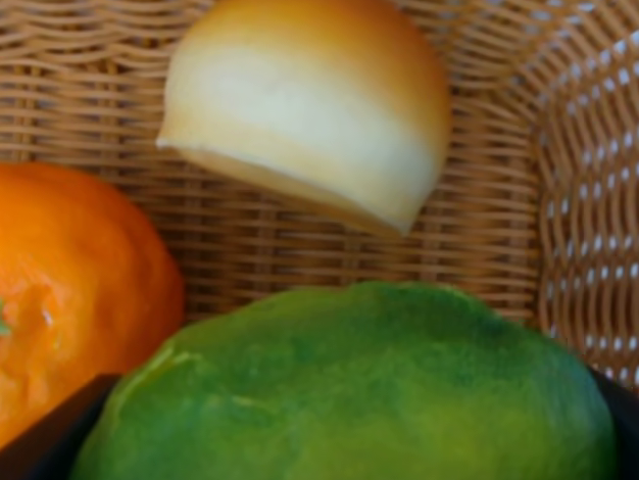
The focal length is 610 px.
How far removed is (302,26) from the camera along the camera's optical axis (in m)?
0.12

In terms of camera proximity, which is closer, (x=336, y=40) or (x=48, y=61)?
(x=336, y=40)

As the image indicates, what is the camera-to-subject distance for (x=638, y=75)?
149 millimetres

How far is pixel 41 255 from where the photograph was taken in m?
0.13

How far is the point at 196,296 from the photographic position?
0.18 meters

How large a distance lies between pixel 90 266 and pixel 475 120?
0.12 m

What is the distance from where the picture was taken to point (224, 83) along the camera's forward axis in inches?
4.90

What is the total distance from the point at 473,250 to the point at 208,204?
0.266 ft

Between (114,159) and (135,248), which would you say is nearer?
(135,248)

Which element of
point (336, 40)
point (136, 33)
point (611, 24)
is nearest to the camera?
point (336, 40)

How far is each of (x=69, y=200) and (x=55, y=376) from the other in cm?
3.8

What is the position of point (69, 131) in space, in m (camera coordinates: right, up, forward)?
(-0.074, 0.032, 0.184)

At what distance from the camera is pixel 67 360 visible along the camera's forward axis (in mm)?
128

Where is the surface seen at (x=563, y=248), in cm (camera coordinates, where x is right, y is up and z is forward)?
(6.9, -0.2, 17.5)

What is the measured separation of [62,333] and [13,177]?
0.124ft

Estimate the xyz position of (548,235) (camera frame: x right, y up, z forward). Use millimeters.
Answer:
(67, 1, 181)

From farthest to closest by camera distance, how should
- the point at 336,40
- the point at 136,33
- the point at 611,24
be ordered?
1. the point at 136,33
2. the point at 611,24
3. the point at 336,40

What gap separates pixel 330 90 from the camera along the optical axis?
120mm

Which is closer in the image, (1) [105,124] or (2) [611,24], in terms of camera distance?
(2) [611,24]

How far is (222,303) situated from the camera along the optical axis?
180 mm

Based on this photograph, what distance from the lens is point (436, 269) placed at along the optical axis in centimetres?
18.5

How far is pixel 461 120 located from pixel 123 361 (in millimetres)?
119

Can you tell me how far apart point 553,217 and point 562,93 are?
35mm
